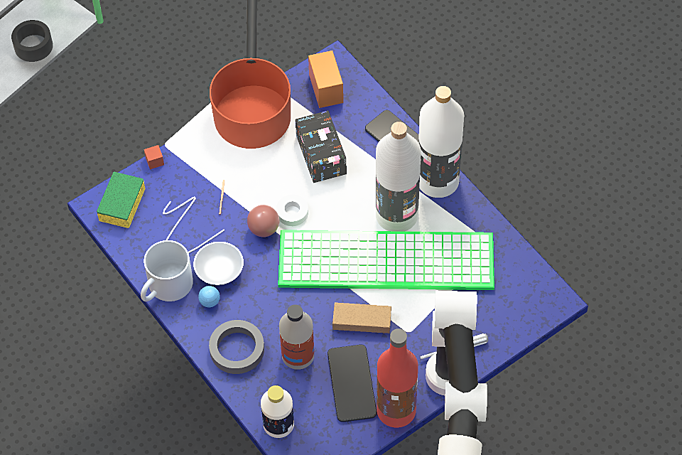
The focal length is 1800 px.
Which object, the bottle located at (397, 179) or the surface at (679, 377), has more distance to the camera?
=> the surface at (679, 377)
Which object, the phone located at (352, 383) or the surface at (657, 80), has more distance to the camera?
=> the surface at (657, 80)
Which object, the surface at (513, 222) or the keyboard located at (386, 259), has more distance to the camera?
=> the surface at (513, 222)
